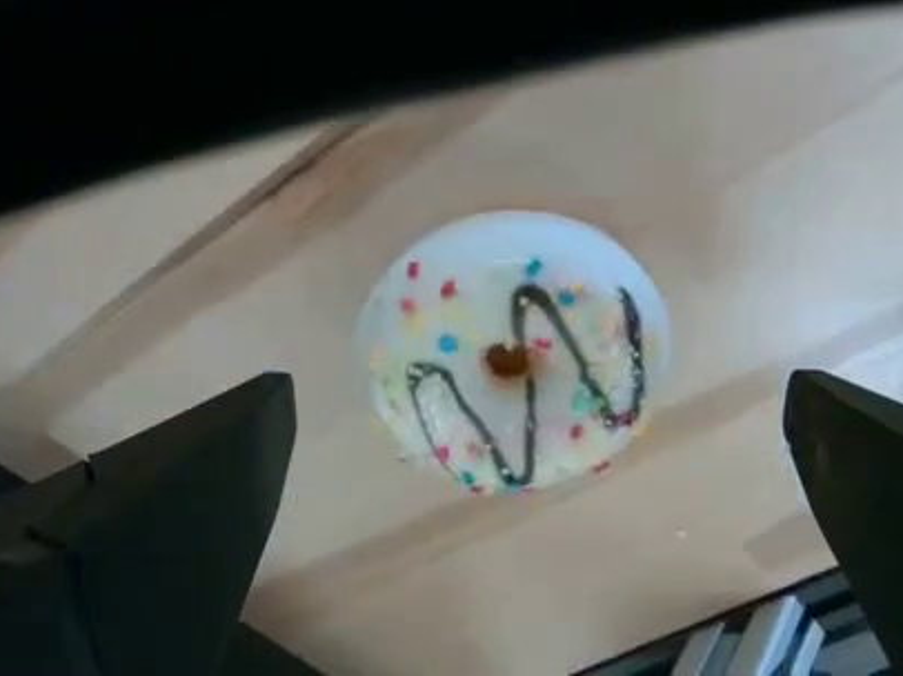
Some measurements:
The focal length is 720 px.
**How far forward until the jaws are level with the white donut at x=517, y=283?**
5 mm

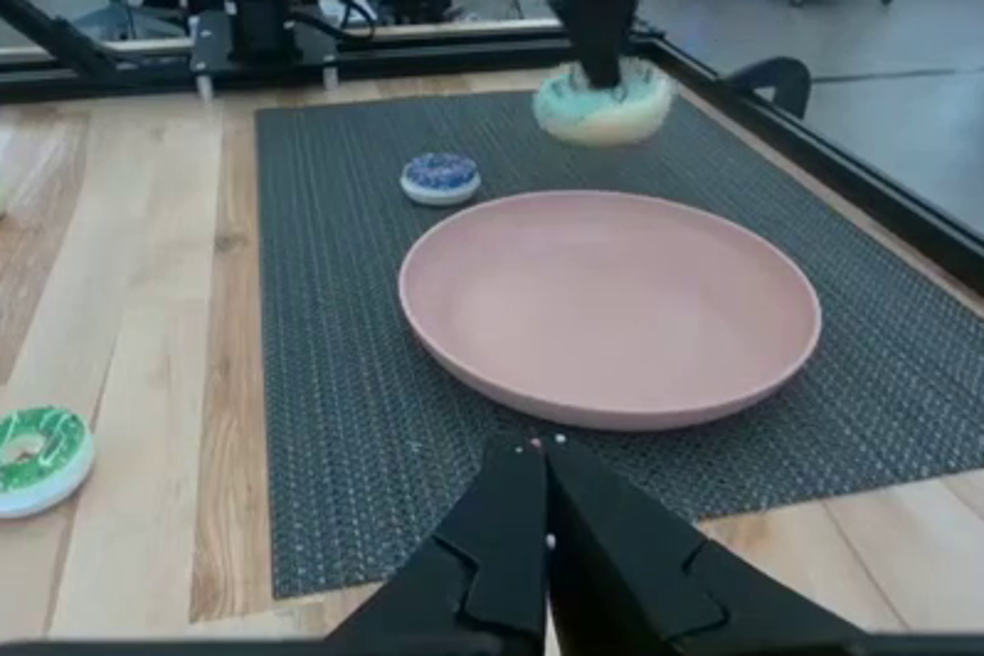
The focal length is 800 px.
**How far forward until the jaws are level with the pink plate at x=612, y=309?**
283 mm

